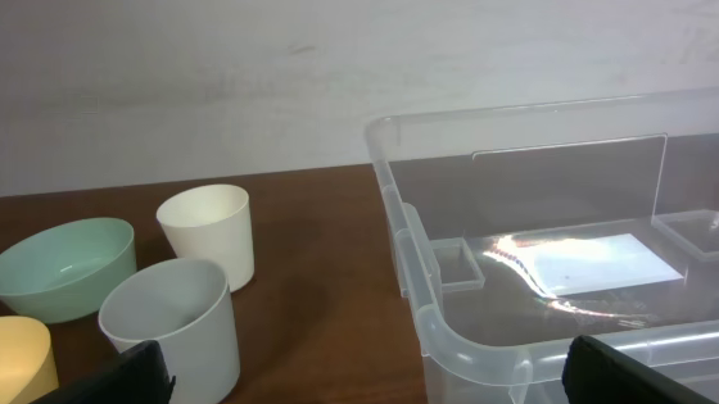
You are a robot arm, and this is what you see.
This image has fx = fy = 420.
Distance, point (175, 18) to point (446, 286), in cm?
45.7 centimetres.
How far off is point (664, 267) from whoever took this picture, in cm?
35.9 centimetres.
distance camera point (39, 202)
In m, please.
0.594 metres.
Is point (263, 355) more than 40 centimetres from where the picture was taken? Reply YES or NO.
NO.
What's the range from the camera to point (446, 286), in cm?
35.9 centimetres.
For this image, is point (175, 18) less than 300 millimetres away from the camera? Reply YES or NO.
NO.
